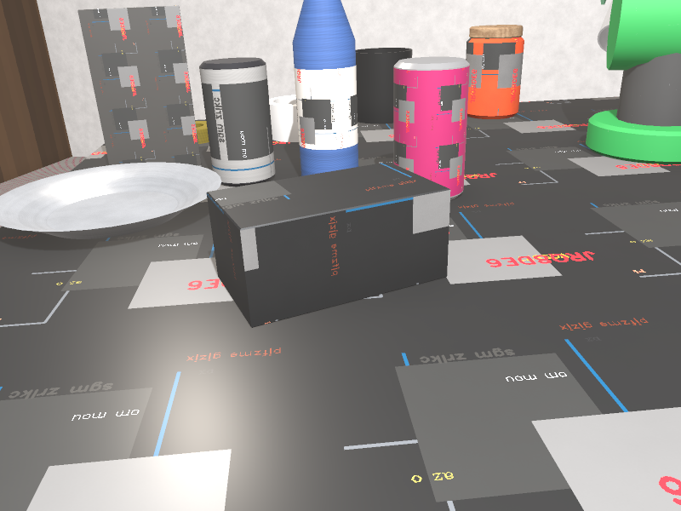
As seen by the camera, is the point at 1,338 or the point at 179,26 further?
the point at 179,26

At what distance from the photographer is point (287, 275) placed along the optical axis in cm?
33.9

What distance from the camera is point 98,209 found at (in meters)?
0.539

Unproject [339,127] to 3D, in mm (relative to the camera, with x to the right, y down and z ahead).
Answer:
(-1, -124, 560)

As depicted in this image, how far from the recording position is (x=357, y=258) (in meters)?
0.356

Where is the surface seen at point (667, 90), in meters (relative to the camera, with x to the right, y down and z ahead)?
(0.345, -0.174, 0.612)

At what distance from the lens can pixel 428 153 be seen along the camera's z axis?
0.512 metres

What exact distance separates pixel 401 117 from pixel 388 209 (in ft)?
0.617

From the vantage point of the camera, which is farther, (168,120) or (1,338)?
(168,120)

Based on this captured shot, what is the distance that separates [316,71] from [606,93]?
312.4 cm

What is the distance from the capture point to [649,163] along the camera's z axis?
0.622 meters

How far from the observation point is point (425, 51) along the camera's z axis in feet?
11.005

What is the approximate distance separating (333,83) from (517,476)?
40.6 centimetres

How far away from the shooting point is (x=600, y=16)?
305.3 cm

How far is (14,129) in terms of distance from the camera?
378.2 centimetres

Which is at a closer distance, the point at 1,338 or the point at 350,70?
the point at 1,338

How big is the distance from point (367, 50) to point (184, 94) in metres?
0.382
